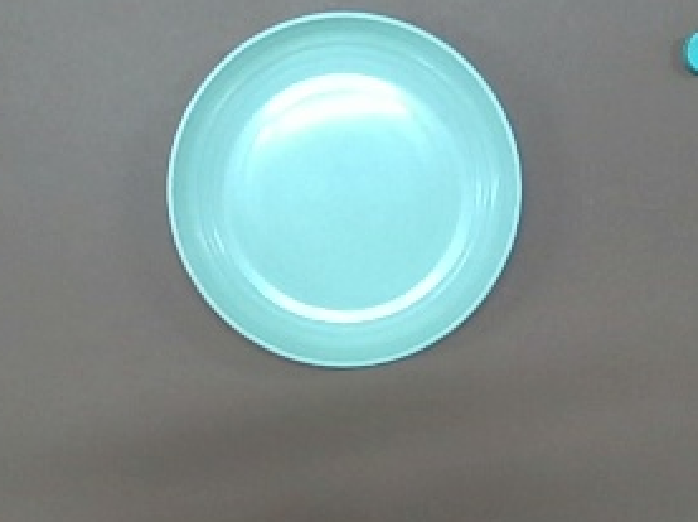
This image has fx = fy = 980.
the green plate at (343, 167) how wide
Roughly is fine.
8 inches
